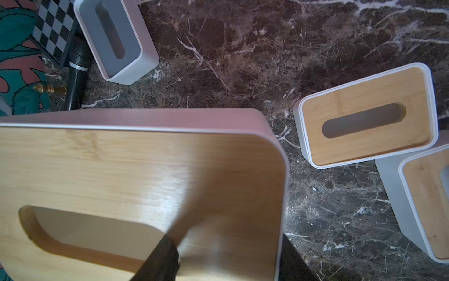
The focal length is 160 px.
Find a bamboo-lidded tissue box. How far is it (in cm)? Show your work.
Position in the image: (371, 118)
Edges: (359, 79), (375, 158)
Size in the image = √((375 − 359)² + (158 − 79)²) = 81 px
Physical size ≈ 12.4 cm
Distance = focal length × physical size / size in the image = 160 × 12.4 / 81 = 24.5 cm
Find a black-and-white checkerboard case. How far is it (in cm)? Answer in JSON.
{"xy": [56, 24], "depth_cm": 40.1}
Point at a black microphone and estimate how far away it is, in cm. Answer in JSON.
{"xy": [80, 55], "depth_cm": 39.8}
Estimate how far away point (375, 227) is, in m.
0.329
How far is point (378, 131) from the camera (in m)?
0.255
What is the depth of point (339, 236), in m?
0.349
